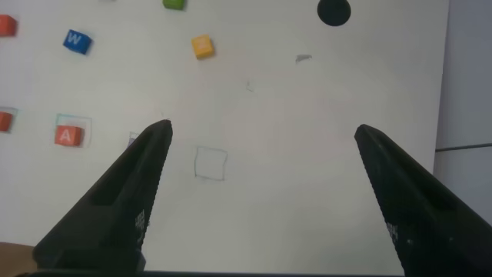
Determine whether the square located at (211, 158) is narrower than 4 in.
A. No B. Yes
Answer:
B. Yes
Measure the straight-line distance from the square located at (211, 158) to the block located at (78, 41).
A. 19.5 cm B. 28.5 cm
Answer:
B. 28.5 cm
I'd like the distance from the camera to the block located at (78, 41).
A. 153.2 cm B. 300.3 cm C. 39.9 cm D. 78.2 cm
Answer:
C. 39.9 cm
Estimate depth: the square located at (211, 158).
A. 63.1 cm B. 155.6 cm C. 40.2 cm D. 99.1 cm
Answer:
C. 40.2 cm
